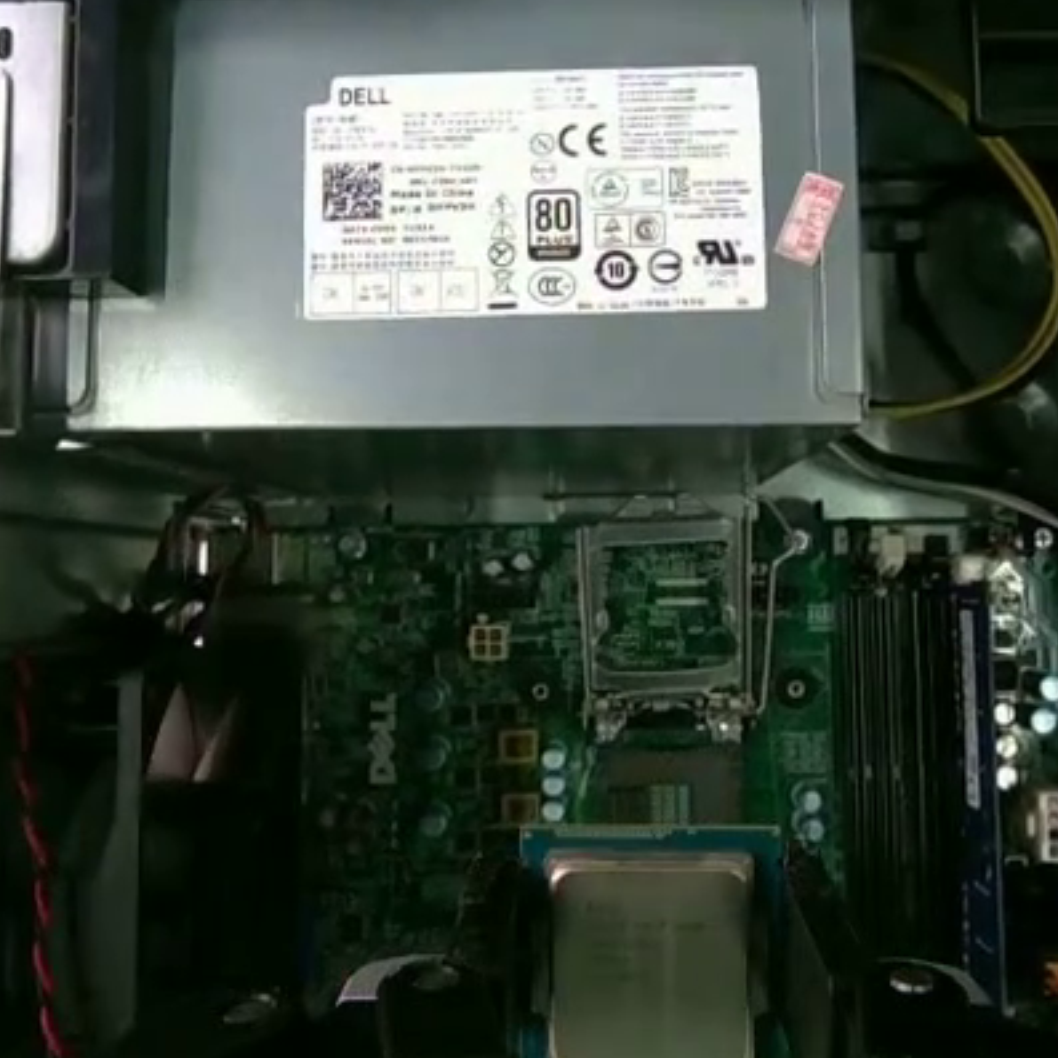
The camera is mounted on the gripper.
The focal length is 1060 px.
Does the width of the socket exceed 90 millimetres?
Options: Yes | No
No
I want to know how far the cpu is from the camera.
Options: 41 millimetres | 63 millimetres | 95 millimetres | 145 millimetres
145 millimetres
